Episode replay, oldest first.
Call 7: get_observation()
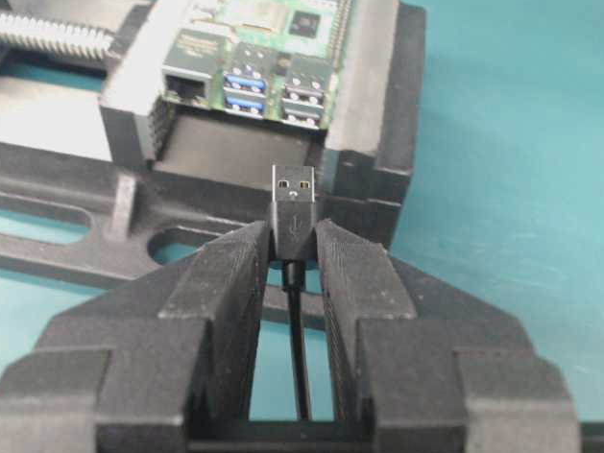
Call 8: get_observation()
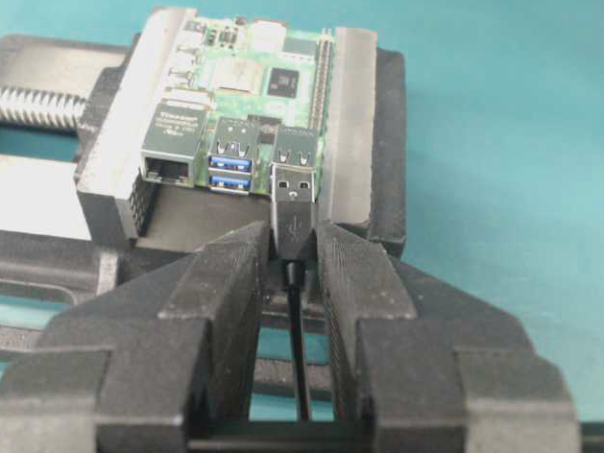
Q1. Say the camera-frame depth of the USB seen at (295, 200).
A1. Approximately 17.0 cm

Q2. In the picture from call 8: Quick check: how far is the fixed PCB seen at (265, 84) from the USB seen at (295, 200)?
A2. Approximately 7.2 cm

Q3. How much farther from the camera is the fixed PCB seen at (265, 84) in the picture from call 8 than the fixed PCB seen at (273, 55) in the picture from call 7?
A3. 3.0 cm

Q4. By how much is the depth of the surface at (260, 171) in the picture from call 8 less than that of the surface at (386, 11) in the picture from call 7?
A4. 4.7 cm

